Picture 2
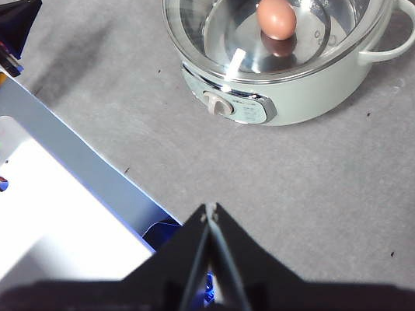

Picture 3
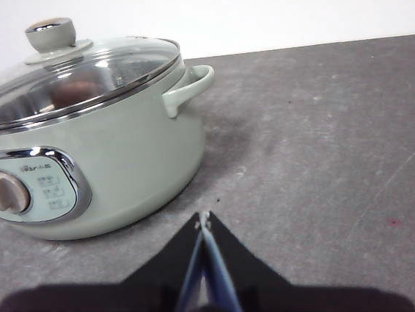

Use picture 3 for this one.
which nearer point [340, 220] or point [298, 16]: point [340, 220]
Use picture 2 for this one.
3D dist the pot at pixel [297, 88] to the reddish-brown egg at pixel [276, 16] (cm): 12.2
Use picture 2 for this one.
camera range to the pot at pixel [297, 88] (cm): 34.7
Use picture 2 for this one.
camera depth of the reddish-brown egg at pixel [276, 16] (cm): 41.8
